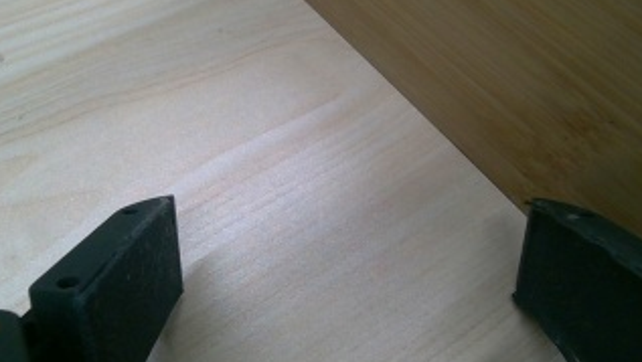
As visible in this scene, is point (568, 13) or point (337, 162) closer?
point (568, 13)

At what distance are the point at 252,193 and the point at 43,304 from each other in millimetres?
90

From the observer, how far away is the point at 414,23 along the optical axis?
15.1 cm

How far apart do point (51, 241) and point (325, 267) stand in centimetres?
8.8

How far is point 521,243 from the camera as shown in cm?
14.5

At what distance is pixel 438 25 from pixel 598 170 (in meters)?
0.07

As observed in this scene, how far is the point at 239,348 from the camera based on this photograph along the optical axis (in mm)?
124

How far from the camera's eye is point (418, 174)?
155 mm

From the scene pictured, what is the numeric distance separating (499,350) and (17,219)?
0.16 meters

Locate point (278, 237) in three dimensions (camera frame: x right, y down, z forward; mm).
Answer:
(-14, 18, 142)

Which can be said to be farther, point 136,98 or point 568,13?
point 136,98

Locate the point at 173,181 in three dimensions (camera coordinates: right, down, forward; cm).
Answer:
(-5.1, 0.0, 15.1)

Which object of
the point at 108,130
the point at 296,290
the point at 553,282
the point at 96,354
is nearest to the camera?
the point at 96,354

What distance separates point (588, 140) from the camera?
119mm

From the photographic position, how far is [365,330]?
5.03 inches

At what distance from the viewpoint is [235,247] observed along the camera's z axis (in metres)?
0.14

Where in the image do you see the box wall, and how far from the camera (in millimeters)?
(553,71), 118 millimeters

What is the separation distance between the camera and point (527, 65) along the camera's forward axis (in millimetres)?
124
